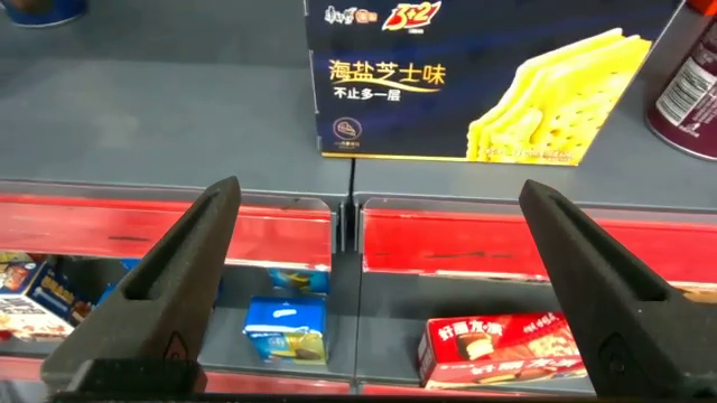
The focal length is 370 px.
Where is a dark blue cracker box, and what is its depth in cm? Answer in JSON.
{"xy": [285, 324], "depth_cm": 44.8}
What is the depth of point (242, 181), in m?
0.221
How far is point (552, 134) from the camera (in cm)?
20.7
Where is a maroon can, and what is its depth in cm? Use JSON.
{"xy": [683, 111], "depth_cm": 22.2}
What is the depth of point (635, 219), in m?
0.200
